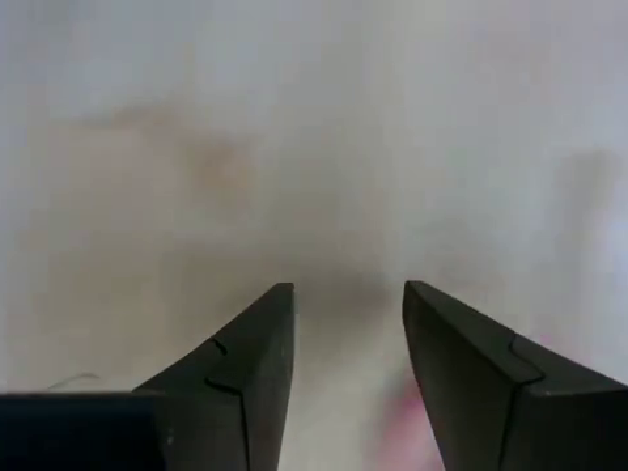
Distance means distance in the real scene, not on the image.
The distance separating pixel (504, 90) and pixel (377, 64) is roughly 4 centimeters.
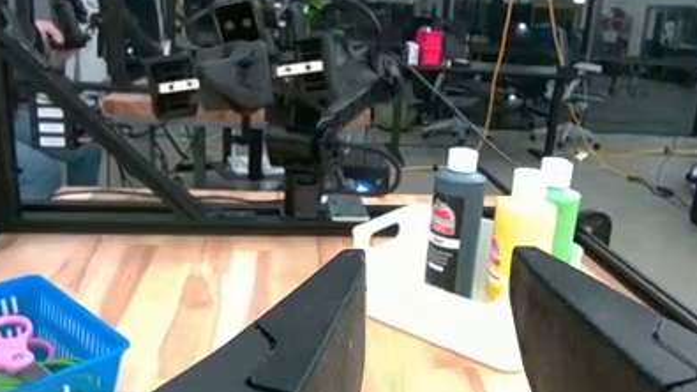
The distance separating pixel (562, 350) and pixel (67, 292) is roughly 59 centimeters.
